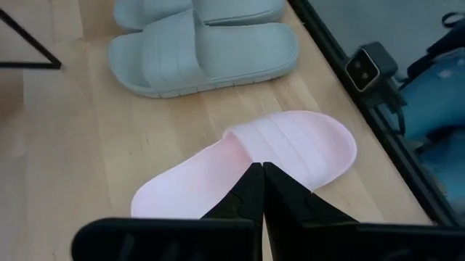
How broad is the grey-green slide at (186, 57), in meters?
0.103 metres
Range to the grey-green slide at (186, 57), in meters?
0.273 metres
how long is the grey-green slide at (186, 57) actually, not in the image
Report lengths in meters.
0.250 metres
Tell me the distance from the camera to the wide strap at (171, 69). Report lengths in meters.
0.279 metres
